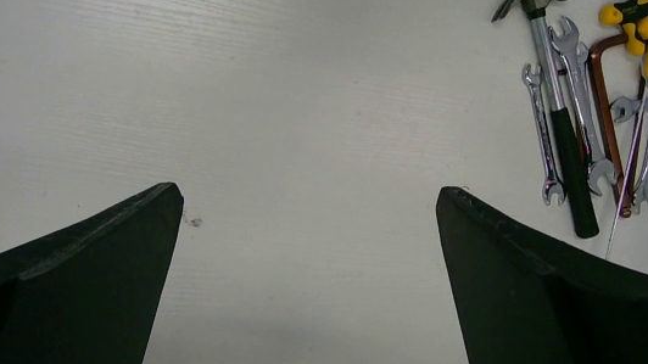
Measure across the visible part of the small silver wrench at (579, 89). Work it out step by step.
Actual size ≈ 15.6 cm
Edges: (561, 17), (601, 177)
Size in pixels = √((601 − 561)² + (177 − 17)²) = 165 px
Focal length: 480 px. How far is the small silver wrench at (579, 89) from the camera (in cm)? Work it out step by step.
Distance = focal length × actual size / size in pixels = 480 × 15.6 / 165 = 45.4 cm
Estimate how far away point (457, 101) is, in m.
0.42
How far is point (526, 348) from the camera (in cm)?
8.6
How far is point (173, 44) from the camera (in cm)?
35.7
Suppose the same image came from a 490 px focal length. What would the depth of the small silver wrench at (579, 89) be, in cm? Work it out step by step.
Distance = focal length × actual size / size in pixels = 490 × 15.6 / 165 = 46.3 cm
